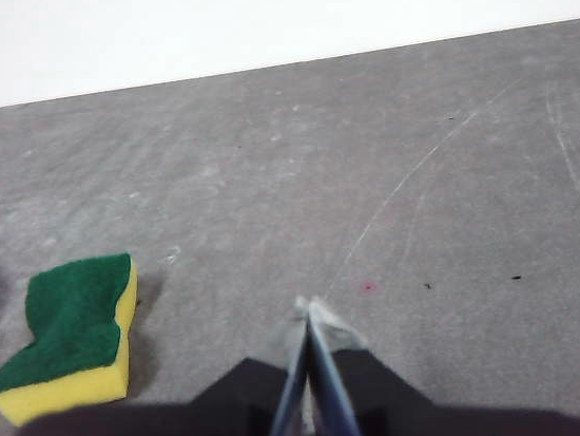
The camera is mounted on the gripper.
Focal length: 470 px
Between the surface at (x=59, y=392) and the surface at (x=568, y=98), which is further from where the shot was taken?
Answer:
surface at (x=568, y=98)
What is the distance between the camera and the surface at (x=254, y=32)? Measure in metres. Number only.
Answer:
0.736
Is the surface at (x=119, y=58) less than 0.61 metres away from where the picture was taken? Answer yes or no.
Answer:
No.
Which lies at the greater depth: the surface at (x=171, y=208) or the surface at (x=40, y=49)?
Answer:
surface at (x=40, y=49)
